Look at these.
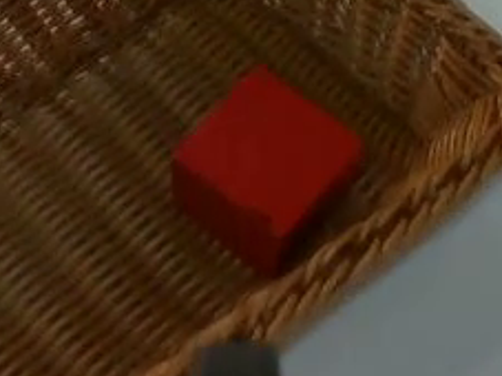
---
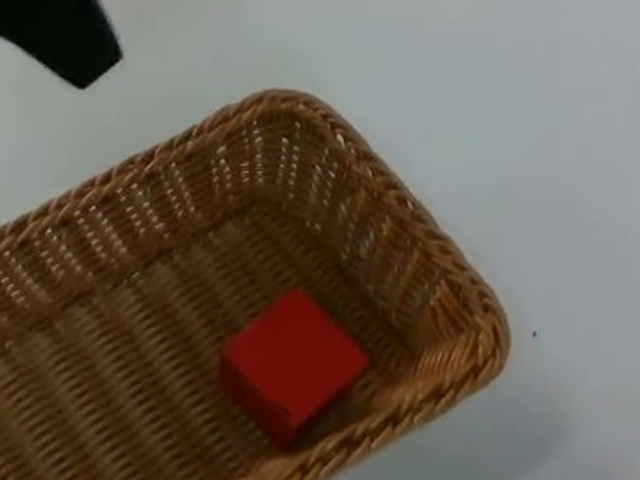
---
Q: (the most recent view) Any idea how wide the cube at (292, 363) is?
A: 2.3 inches
